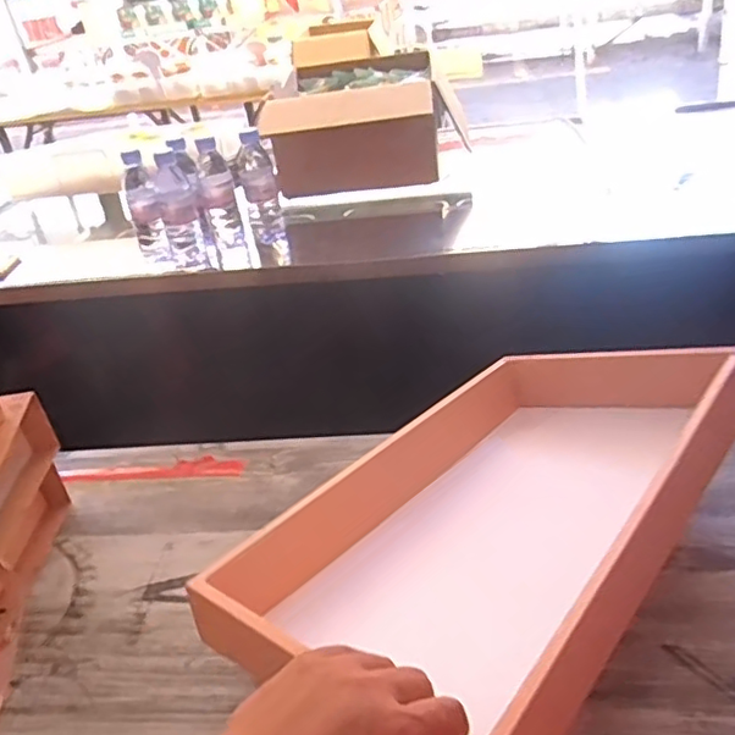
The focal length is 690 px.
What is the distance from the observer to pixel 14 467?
0.723 m

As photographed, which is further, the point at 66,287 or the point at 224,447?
the point at 66,287

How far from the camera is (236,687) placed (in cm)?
56.7

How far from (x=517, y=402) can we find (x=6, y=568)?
22.64 inches

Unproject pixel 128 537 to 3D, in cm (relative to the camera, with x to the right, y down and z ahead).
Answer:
(-25.7, 18.3, 74.6)

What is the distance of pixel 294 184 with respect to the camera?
1.364m

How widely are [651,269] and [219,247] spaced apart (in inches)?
27.65

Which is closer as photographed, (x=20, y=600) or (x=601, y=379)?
(x=20, y=600)

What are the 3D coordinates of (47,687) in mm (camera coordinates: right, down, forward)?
(-277, 277, 599)

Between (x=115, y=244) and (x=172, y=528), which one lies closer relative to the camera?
(x=172, y=528)

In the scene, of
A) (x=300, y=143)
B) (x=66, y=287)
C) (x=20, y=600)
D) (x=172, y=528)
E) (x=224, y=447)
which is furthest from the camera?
(x=300, y=143)

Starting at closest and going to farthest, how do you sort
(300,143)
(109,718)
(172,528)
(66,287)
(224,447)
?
(109,718) → (172,528) → (224,447) → (66,287) → (300,143)

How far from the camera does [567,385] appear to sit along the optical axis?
2.610ft

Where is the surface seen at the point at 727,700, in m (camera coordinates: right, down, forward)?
(0.265, 0.245, 0.511)

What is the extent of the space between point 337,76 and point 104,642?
4.309ft

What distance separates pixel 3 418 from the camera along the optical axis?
696mm

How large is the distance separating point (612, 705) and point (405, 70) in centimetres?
134.4

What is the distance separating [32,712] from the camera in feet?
1.907

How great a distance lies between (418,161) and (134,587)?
900 millimetres

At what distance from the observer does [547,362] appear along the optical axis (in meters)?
0.795

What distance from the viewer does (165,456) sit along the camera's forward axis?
860mm

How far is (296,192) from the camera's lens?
1371 mm

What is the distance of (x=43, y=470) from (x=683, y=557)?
2.147 feet
